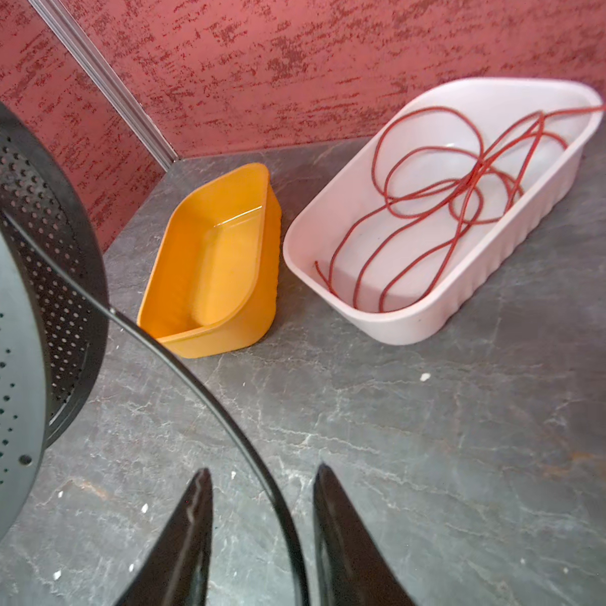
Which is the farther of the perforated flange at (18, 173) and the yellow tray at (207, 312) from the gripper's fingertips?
The yellow tray

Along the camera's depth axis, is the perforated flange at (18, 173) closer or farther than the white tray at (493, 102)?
Closer

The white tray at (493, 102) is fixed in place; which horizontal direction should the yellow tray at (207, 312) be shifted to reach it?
Right

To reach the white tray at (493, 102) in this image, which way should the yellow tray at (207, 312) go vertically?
Up

